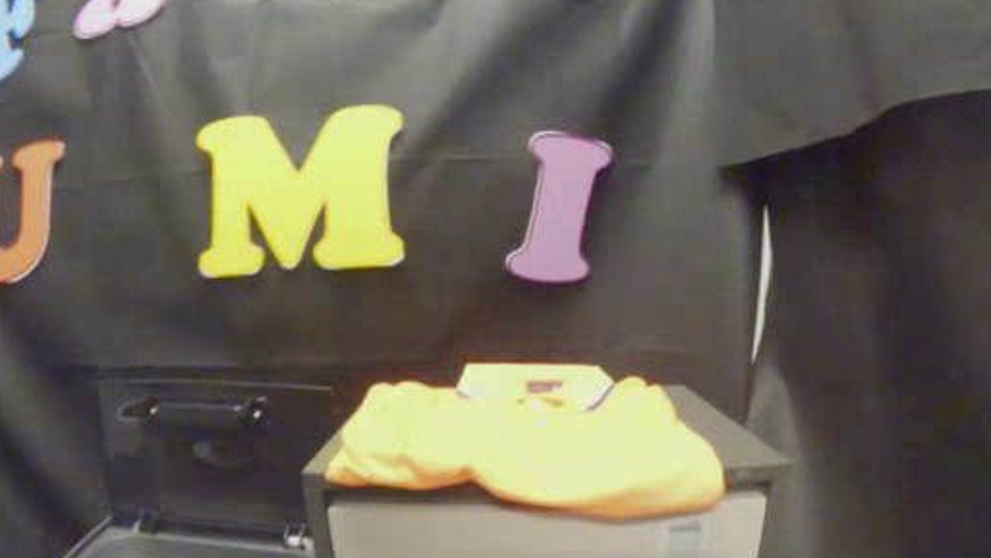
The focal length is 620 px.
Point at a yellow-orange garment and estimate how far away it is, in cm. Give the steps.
Pixel: (609, 462)
Endpoints: (340, 448), (711, 448)
Apparent size = 711 - 340 = 371 px
Physical size ≈ 27.5 cm
Depth = focal length * physical size / apparent size = 620 * 27.5 / 371 = 46.0 cm
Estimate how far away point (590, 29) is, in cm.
97.1
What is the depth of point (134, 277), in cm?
89.3
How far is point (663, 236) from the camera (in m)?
1.033
